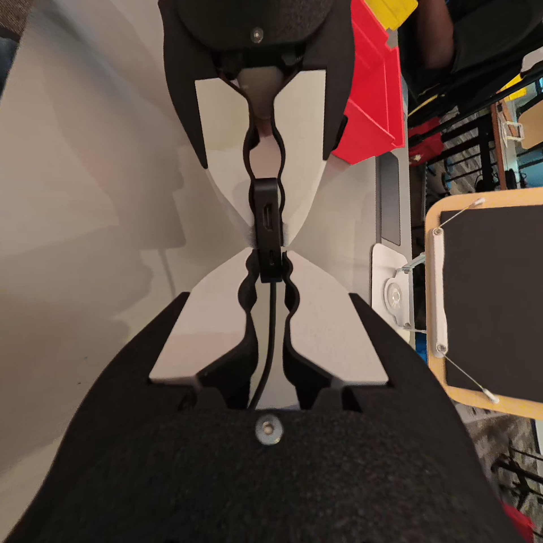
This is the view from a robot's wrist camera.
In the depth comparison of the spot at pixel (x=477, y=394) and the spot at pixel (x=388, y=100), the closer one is the spot at pixel (x=477, y=394).
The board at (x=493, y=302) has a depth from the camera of 344 mm.
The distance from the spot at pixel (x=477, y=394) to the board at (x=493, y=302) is 138 mm.
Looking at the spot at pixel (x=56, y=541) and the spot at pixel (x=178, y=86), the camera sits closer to the spot at pixel (x=56, y=541).
